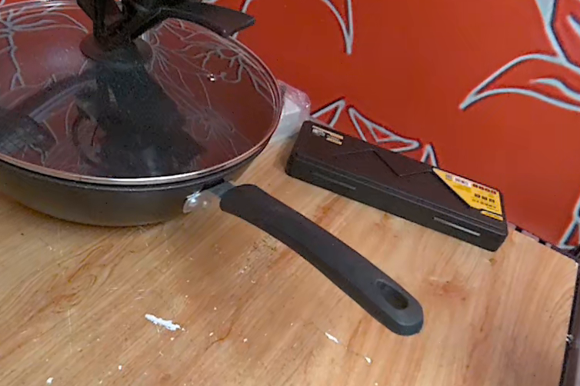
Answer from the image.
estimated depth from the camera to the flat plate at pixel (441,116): No flat plate in view
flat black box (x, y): (390,183)
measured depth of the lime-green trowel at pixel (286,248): Not visible
